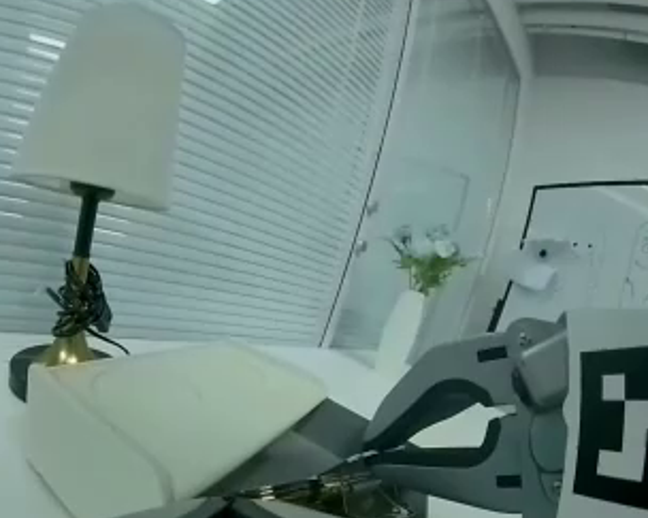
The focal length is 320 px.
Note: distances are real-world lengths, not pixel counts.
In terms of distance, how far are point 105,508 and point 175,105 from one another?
340 millimetres

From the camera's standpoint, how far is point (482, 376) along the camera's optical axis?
157 mm

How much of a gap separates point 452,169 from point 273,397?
1.199 m

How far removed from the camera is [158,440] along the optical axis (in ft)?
0.455

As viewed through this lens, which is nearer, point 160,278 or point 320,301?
point 160,278

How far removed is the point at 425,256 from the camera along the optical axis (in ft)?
2.403

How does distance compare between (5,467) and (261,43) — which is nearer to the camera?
(5,467)

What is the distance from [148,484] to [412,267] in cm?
71.7

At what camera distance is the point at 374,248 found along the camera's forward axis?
3.006 feet

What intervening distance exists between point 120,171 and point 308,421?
301mm

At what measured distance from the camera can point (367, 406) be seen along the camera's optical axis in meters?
0.510

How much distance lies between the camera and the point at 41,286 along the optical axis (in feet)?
1.151

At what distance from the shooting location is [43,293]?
353mm

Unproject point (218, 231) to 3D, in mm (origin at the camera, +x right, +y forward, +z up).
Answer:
(-188, 573, 56)

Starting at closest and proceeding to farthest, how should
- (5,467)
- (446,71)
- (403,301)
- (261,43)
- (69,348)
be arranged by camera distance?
(5,467)
(69,348)
(261,43)
(403,301)
(446,71)

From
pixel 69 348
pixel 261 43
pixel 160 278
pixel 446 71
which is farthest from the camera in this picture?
pixel 446 71

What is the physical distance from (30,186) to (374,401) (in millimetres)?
642

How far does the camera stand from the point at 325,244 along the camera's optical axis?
0.794 metres

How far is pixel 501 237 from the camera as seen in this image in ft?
5.510

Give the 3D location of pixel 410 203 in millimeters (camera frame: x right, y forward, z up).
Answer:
(264, 1038, 172)

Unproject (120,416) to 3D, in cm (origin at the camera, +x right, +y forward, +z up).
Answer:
(-11.6, 14.5, -8.9)

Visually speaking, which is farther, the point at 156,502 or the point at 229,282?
the point at 229,282

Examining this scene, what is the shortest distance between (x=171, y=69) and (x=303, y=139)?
43.9cm
